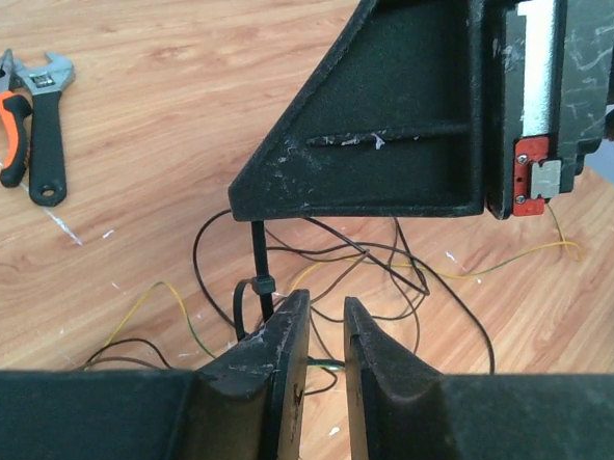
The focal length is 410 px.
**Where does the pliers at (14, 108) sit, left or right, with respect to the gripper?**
Left.

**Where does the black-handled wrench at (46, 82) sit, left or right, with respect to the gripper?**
Left.

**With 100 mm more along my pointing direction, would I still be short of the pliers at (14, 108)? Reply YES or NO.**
YES.

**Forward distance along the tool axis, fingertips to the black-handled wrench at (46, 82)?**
Around 10.6 in.

